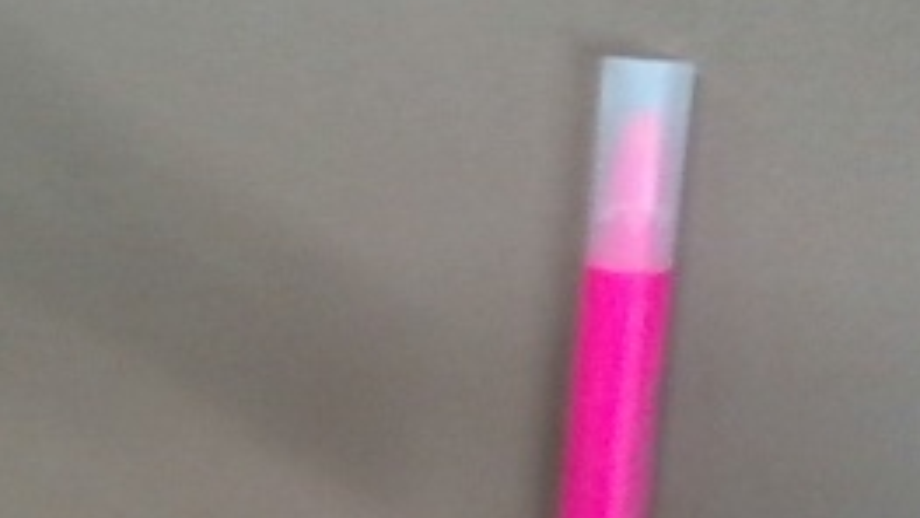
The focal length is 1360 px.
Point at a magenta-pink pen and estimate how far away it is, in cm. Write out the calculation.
Location: (645, 92)
Endpoints: (569, 412), (656, 421)
Span in the image = √((656 − 569)² + (421 − 412)²) = 87 px
Physical span ≈ 1.5 cm
Depth = focal length × physical span / span in the image = 1360 × 1.5 / 87 = 23.4 cm
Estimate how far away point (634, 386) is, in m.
0.24
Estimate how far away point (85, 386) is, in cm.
25.2
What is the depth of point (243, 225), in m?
0.24
